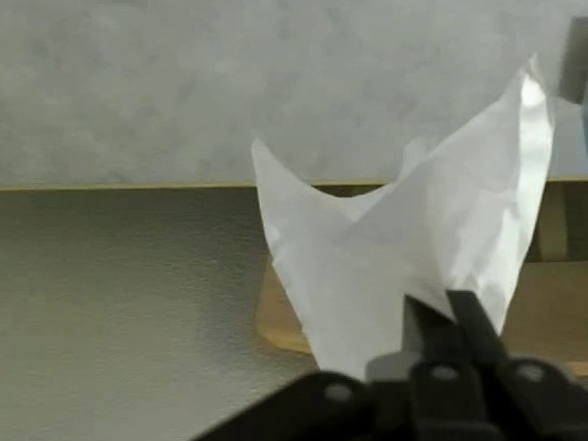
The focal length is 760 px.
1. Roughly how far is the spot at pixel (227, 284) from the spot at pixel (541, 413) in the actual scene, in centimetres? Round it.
Best guess: 73 cm.
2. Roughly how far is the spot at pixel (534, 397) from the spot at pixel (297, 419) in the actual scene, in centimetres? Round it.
Best guess: 4 cm.
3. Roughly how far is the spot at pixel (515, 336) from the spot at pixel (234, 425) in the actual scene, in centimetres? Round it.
Best guess: 59 cm.
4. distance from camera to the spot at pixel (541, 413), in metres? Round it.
The depth is 0.11 m.
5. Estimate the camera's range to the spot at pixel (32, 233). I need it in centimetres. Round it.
Its depth is about 97 cm.
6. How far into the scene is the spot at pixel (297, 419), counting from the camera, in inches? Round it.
Estimated at 4 in.
